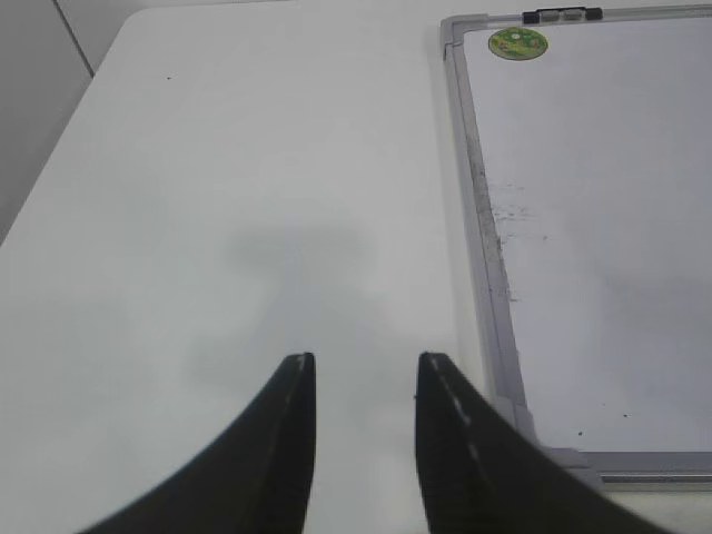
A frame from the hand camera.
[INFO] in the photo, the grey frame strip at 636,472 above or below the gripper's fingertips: Below.
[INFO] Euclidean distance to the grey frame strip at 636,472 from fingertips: 23.3 centimetres.
